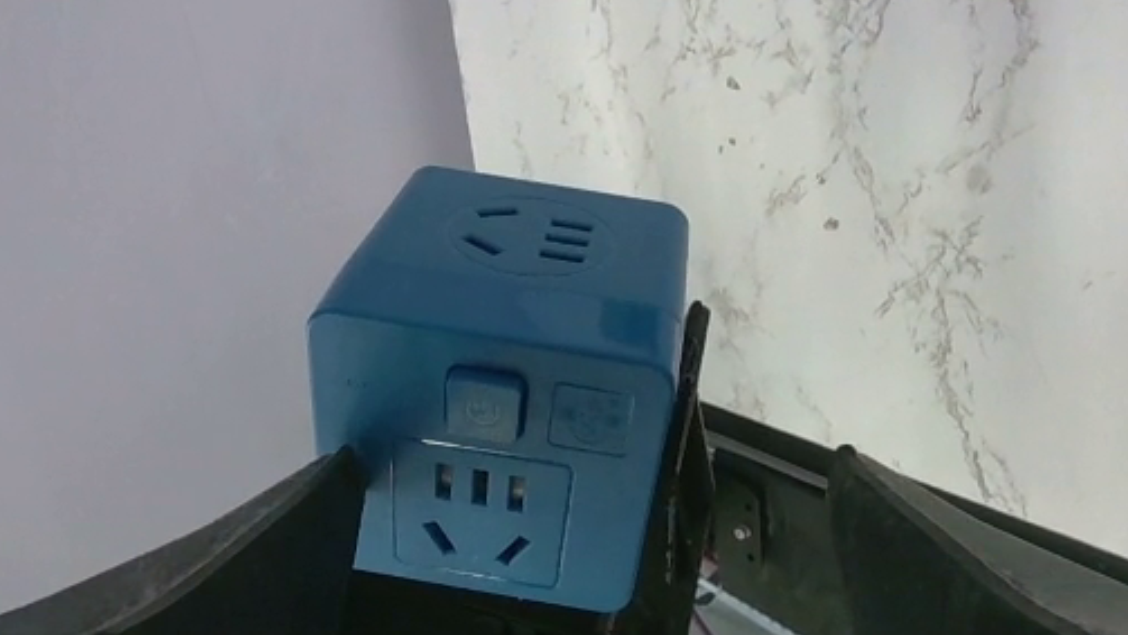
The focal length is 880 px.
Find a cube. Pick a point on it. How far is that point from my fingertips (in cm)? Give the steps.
Where the fingertips would meet: pixel (592, 468), depth ~ 14.9 cm
Cube: pixel (507, 398), depth ~ 13.6 cm
Forward = object depth - fingertip depth = 13.6 - 14.9 = -1.3 cm
Right of the fingertips ~ -1.3 cm
Down from the fingertips ~ -1.3 cm
Straight-line distance = sqrt(forward**2 + right**2 + down**2) = sqrt((-1.3)**2 + (-1.3)**2 + (-1.3)**2) = 2.3 cm
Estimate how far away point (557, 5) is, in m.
0.63
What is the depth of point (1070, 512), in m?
0.41
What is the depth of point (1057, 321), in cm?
39.2
